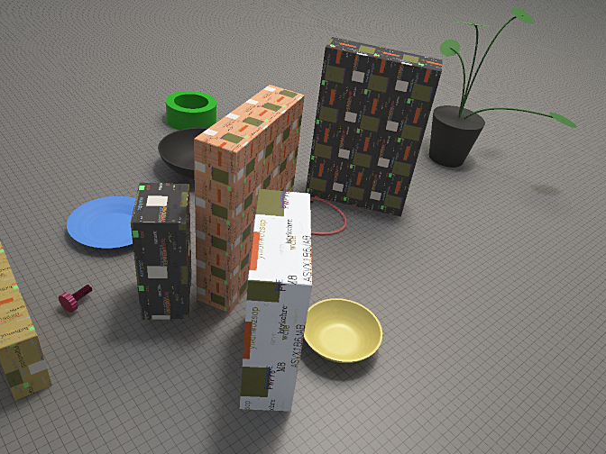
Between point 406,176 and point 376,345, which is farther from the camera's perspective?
point 406,176

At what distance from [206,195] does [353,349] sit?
29.9 cm

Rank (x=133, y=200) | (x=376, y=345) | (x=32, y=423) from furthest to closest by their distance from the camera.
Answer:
(x=133, y=200) > (x=376, y=345) > (x=32, y=423)

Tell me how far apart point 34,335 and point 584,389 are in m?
0.721

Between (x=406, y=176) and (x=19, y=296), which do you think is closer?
(x=19, y=296)

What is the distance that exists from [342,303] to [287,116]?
28.2 cm

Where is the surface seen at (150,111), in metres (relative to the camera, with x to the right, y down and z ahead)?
(-0.353, -0.269, 1.240)

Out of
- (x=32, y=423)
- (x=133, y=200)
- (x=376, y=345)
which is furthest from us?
(x=133, y=200)

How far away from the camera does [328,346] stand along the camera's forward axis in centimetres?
74.3

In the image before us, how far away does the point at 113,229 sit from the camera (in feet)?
2.924

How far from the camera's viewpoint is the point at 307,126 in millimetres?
1272

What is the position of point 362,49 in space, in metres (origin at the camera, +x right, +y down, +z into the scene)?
(0.099, -0.297, 0.874)

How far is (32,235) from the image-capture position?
34.02 inches

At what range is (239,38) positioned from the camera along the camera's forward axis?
1698mm

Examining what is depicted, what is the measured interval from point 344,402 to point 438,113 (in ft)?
2.386

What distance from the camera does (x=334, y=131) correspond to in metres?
0.946

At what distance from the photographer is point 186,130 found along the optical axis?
1095 millimetres

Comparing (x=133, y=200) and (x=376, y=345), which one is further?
(x=133, y=200)

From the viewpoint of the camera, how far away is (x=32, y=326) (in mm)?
608

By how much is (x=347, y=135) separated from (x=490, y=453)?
1.836 ft

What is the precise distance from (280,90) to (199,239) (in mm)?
242

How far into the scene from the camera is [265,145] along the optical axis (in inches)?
27.01

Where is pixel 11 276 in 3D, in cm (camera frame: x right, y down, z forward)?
(-35.7, 6.1, 66.4)
